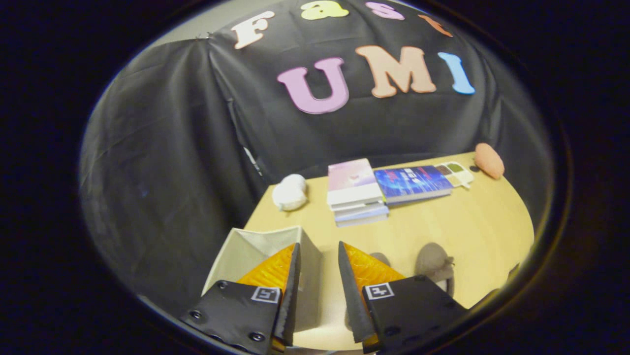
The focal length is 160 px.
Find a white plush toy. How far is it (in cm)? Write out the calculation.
Position in the image: (289, 198)
Opposite edges: (272, 193), (306, 191)
Apparent size = sqrt((306 - 272)^2 + (193 - 191)^2) = 34 px
Actual size ≈ 13.9 cm
Distance from the camera = focal length * actual size / apparent size = 160 * 13.9 / 34 = 65.4 cm
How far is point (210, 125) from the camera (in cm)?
64.8
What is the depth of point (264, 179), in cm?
102.8
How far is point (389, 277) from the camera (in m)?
0.078
